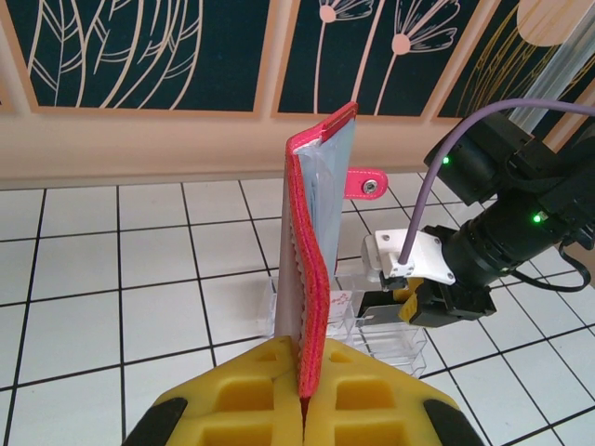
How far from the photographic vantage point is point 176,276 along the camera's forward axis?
0.50m

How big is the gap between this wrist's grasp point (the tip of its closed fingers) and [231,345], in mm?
385

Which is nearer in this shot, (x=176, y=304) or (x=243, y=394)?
(x=243, y=394)

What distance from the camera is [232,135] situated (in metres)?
0.64

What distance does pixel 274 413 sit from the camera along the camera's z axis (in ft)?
0.20

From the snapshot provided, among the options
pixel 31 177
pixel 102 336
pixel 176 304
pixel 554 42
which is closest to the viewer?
pixel 102 336

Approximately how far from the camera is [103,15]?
0.45 meters

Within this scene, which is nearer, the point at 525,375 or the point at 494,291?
the point at 525,375

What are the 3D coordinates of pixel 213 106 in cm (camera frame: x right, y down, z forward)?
(-13.2, -19.0, 58.8)

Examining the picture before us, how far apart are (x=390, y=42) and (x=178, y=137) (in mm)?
382

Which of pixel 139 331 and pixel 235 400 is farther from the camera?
pixel 139 331

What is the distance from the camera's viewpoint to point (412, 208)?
2.354 feet

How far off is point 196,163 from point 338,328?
0.39 meters

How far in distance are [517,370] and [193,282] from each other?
0.47m

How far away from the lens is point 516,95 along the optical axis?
30.82 inches

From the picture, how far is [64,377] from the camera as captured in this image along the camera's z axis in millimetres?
387

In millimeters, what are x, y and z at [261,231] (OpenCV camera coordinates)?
(-54, 11, 589)

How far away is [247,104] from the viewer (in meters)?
0.60

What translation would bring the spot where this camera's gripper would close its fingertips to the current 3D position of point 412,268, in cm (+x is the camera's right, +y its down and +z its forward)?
(10.2, 0.5, 23.1)

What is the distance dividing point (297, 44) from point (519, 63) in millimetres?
471

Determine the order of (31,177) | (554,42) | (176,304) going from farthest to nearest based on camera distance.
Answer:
1. (554,42)
2. (31,177)
3. (176,304)

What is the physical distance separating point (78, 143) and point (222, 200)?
0.23 metres

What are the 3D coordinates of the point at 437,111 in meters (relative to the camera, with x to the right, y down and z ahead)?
(0.290, -0.232, 0.750)

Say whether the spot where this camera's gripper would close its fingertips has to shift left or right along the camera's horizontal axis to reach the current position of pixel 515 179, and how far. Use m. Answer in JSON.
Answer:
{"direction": "right", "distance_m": 0.169}

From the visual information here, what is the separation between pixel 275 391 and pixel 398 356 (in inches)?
18.48

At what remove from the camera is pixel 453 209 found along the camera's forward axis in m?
0.74

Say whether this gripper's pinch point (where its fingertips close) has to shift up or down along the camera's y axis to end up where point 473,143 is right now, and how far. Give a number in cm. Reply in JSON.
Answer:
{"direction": "up", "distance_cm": 10.2}
